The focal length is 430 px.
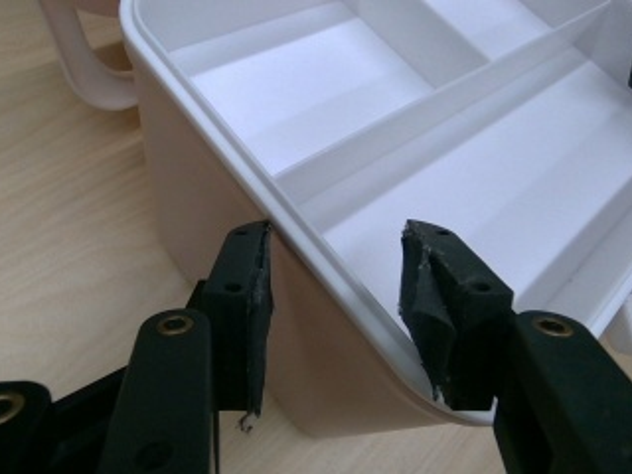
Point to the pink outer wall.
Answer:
(180, 186)

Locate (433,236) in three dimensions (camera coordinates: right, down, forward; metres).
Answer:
(0.025, 0.000, 0.094)

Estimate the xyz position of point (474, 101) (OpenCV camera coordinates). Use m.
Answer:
(0.075, -0.064, 0.204)

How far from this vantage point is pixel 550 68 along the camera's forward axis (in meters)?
0.229

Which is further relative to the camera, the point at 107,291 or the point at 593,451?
the point at 107,291

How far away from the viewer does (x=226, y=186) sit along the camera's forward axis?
0.111 m

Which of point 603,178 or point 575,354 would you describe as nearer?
point 575,354

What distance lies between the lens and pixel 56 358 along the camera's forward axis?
0.616 feet

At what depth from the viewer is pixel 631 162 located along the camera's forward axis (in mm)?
214

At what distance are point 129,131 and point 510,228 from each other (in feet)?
0.709

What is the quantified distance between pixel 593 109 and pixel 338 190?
15.1 centimetres

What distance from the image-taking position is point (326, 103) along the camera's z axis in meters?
0.201

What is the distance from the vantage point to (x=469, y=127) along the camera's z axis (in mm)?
203

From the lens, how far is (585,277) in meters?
0.163

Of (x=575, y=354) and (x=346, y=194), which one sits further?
(x=346, y=194)

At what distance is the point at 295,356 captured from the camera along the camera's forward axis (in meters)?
0.145

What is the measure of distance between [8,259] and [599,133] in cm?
29.9

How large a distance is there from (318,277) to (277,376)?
0.331 ft
